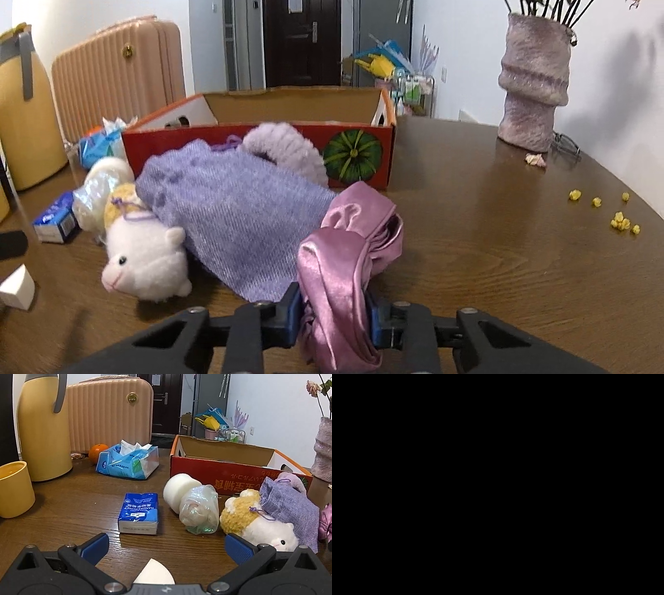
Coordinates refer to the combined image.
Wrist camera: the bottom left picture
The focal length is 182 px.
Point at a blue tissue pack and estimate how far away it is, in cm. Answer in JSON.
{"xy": [139, 513], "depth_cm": 24.1}
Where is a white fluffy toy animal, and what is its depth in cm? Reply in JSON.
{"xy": [269, 531], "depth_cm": 19.1}
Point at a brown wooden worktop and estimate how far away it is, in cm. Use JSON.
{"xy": [71, 492], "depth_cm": 33.2}
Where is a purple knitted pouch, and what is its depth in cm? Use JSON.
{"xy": [289, 507], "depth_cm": 20.9}
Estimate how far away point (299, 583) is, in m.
0.051
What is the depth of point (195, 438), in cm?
52.7
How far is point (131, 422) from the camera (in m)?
0.477
